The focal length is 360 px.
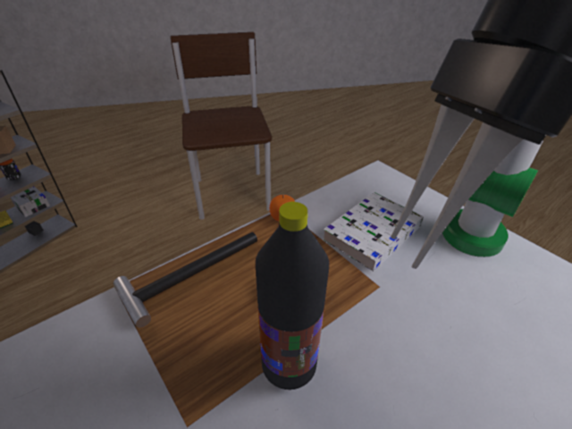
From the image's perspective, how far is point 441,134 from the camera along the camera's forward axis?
25.9cm

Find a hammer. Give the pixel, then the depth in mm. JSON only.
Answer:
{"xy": [173, 279], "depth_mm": 674}

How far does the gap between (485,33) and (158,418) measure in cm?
57.6

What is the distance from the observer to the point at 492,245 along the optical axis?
28.93 inches

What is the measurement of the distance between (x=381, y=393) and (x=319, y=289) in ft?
0.81

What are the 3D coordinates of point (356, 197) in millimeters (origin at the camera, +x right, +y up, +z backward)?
(179, 44, -916)

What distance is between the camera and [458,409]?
0.52 metres

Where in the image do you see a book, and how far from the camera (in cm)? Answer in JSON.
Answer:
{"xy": [371, 231], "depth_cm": 77.1}

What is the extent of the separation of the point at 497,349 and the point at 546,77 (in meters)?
0.55

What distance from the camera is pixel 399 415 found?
1.688 ft

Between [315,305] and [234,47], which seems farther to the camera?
[234,47]

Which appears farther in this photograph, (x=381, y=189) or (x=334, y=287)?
(x=381, y=189)

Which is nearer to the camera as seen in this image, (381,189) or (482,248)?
(482,248)

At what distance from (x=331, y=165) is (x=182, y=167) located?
100.2 cm

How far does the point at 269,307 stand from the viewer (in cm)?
42.3

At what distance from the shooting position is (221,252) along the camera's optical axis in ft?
2.38

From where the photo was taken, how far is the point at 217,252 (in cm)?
72.3

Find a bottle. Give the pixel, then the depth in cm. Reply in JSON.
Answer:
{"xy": [290, 299], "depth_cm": 40.0}

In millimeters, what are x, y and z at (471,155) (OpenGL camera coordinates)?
(115, 37, -222)

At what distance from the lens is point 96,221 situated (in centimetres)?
198.5
